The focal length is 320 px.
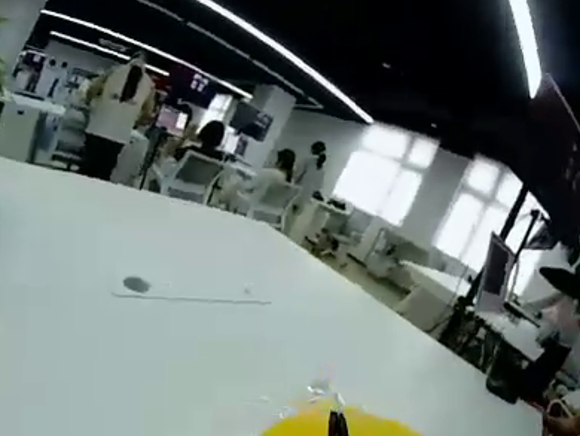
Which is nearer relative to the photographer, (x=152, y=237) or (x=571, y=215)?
(x=152, y=237)

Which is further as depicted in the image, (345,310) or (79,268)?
(345,310)

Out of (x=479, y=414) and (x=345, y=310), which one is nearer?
(x=479, y=414)

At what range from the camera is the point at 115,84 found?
2.052m

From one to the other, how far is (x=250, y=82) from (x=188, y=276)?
670.3 cm

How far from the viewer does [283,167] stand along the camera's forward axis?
3.105m

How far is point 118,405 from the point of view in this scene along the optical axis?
208mm

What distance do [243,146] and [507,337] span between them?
141.33 inches

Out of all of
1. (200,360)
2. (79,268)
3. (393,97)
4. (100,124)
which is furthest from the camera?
(393,97)

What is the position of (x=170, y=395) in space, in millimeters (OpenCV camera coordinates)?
(-122, 162, 252)

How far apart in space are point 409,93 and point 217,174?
120.40 inches

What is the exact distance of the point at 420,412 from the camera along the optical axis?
1.227ft

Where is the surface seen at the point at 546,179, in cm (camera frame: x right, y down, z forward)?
(74.7, -14.8, 70.5)

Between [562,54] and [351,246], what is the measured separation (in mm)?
3940

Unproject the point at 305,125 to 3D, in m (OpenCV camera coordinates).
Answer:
(0.296, -2.025, 6.713)

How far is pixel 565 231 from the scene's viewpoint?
2.611 ft

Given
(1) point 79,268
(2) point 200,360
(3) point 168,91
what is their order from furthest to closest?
(3) point 168,91, (1) point 79,268, (2) point 200,360

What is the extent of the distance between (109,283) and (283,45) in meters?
4.297

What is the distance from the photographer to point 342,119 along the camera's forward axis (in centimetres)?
626.6

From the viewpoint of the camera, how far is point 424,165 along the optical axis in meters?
5.050

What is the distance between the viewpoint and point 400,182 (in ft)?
17.199

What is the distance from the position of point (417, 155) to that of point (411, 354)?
5.200m

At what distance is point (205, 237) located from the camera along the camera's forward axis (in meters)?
0.767
